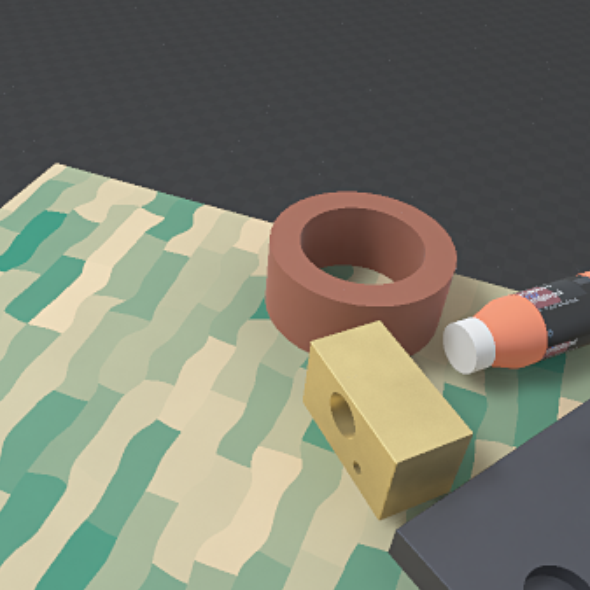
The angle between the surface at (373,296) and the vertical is 89 degrees.
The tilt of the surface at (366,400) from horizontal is 1 degree.
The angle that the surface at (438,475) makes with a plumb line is 0 degrees.
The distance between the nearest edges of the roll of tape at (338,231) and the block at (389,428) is 1.1 cm.
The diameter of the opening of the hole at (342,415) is 2.4 cm.
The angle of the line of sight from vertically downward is 49 degrees.
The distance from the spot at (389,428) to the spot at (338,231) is 17.7 cm.
